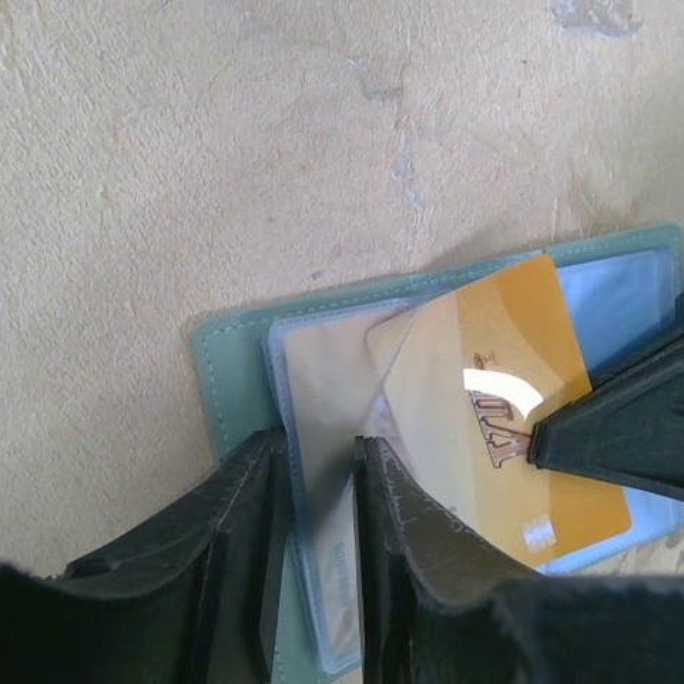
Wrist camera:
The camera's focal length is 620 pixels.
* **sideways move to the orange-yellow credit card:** right by 4 cm
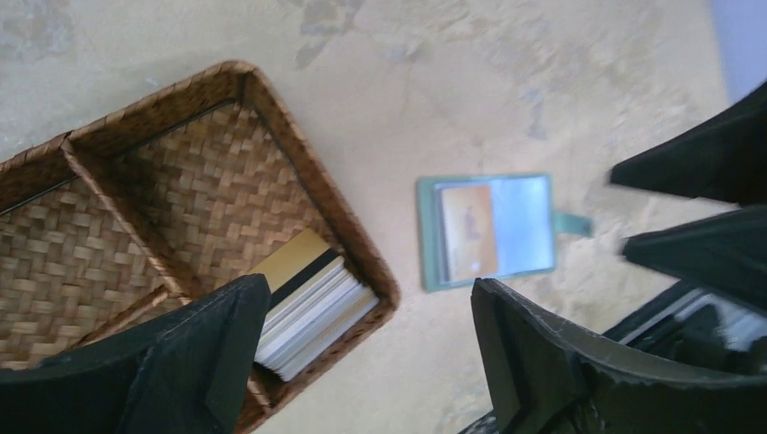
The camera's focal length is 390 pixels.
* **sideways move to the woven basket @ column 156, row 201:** left by 16 cm
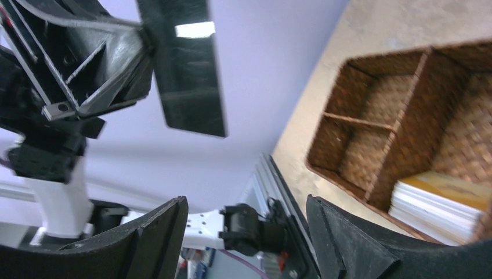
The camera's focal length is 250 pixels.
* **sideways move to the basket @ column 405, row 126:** right by 18 cm
